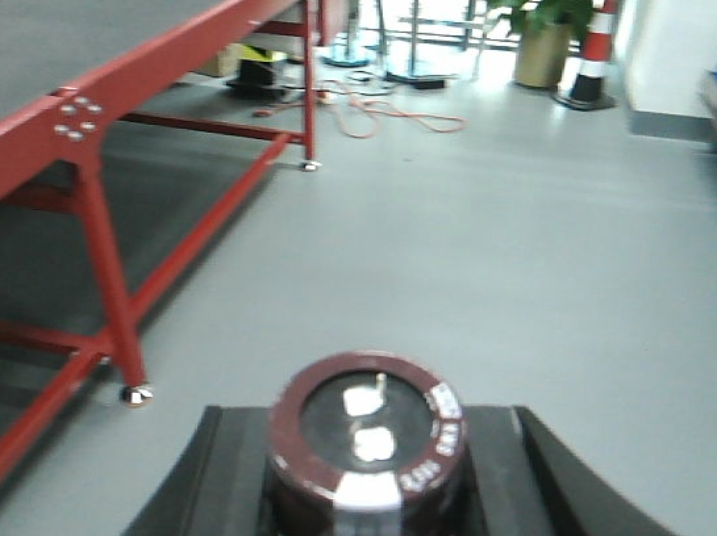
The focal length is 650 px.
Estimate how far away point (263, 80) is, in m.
3.218
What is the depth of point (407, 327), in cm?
182.6
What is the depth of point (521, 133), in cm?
295.2
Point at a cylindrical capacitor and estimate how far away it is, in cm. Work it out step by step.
Pixel: (367, 428)
Edge pixels: (275, 482), (458, 482)
Apparent size = 458 - 275 = 183 px
Actual size ~ 2.7 cm
Distance = focal length * actual size / apparent size = 650 * 2.7 / 183 = 9.6 cm
